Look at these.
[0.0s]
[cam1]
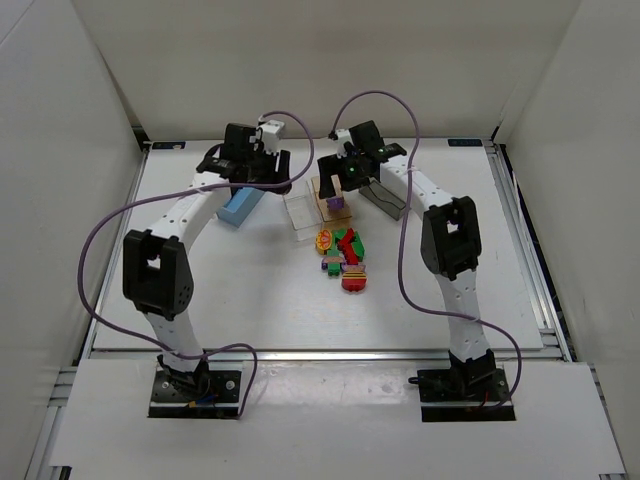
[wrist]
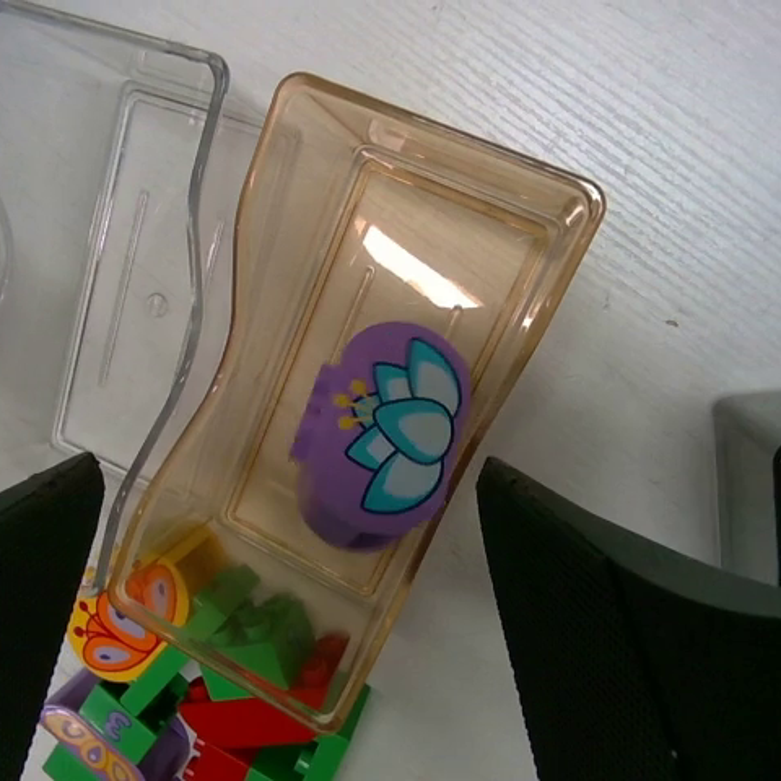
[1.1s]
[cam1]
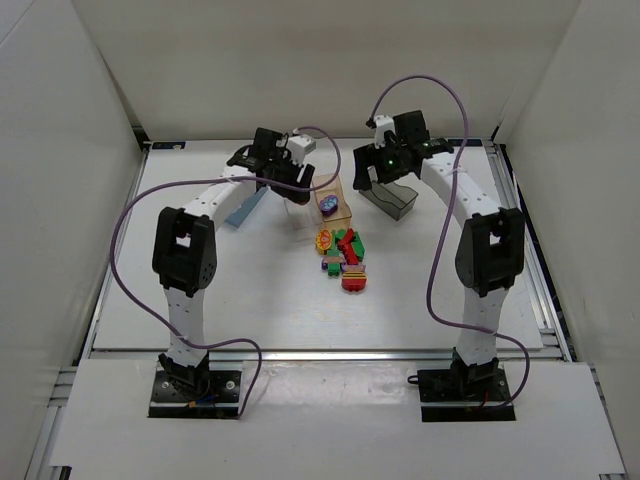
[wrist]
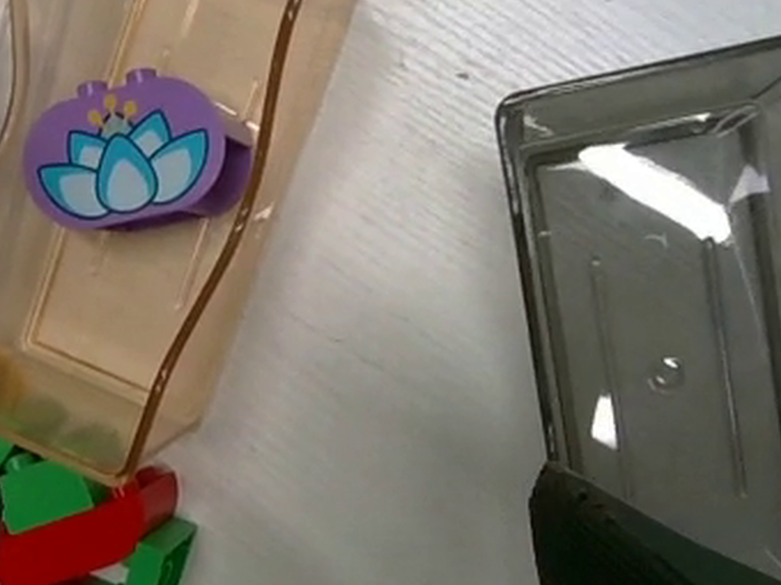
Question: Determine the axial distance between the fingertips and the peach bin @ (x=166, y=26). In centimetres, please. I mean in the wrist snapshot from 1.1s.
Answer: 19.1 centimeters

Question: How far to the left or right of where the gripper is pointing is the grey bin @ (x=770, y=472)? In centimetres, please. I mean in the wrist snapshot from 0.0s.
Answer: right by 10.4 centimeters

